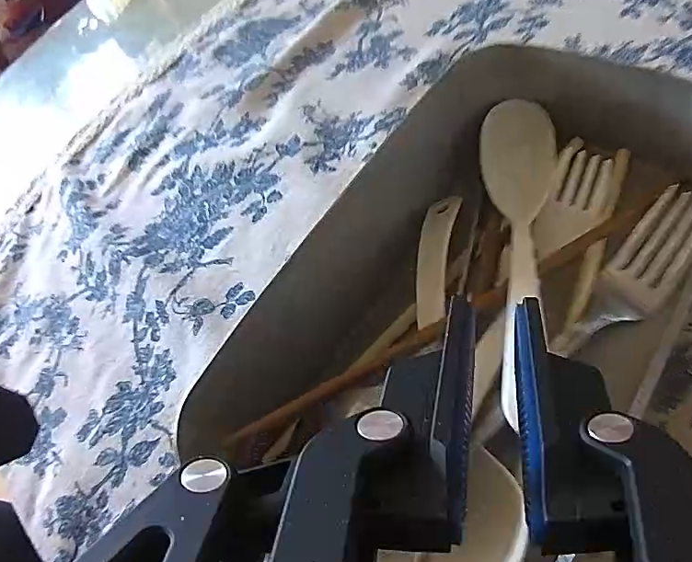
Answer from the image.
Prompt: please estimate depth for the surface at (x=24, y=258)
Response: About 0.364 m

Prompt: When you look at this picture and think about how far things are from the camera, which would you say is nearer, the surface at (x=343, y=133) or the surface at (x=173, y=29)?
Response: The surface at (x=343, y=133)

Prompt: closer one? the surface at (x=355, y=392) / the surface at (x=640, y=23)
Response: The surface at (x=355, y=392)

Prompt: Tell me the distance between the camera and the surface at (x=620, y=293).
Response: About 0.195 m

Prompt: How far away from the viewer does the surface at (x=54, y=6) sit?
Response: About 1.032 m

